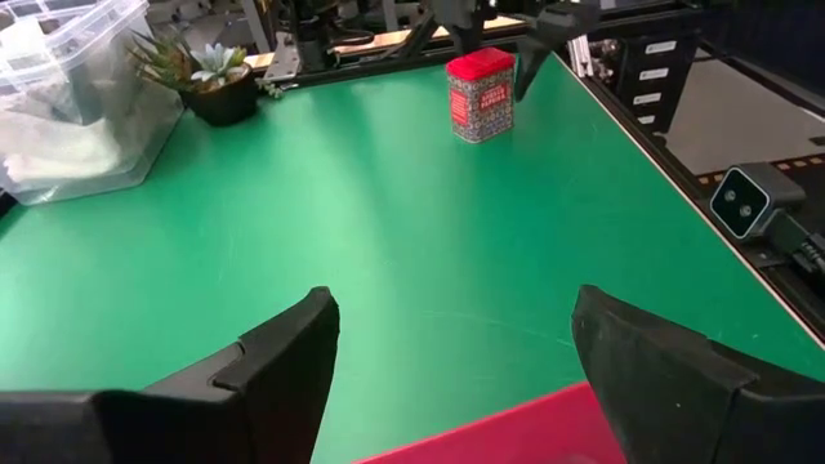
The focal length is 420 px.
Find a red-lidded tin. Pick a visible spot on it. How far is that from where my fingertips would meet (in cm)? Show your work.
Where the fingertips would meet: pixel (455, 309), depth ≈ 11.0 cm
Red-lidded tin: pixel (480, 96), depth ≈ 44.6 cm
Ahead = object depth - fingertip depth = 44.6 - 11.0 = 33.6 cm
Right of the fingertips ≈ 5.8 cm
Down from the fingertips ≈ -16.9 cm
Distance = √(ahead² + right² + down²) = √(33.6² + 5.8² + (-16.9)²) = 38.1 cm
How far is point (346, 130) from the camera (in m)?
0.542
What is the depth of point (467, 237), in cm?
37.8
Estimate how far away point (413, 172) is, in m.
0.459
